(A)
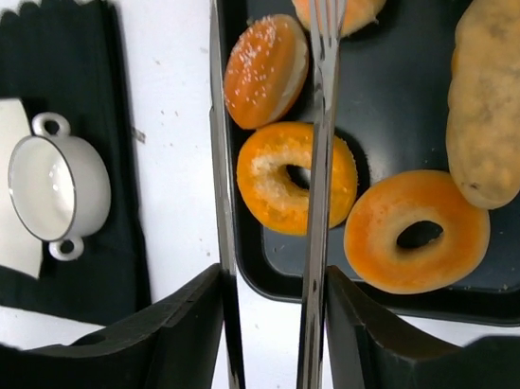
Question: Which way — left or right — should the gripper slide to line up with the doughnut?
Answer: right

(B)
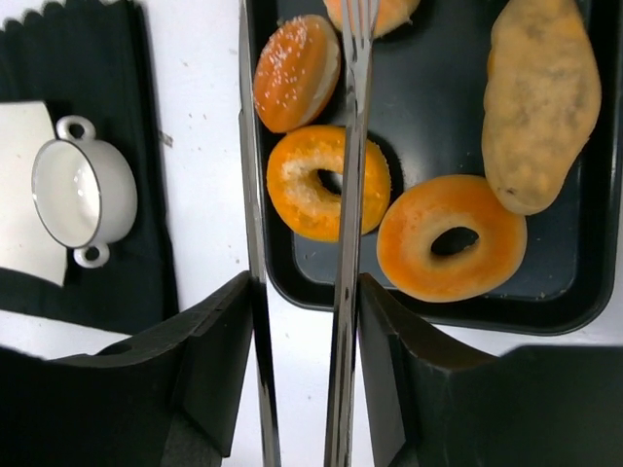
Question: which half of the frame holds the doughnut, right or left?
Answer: right

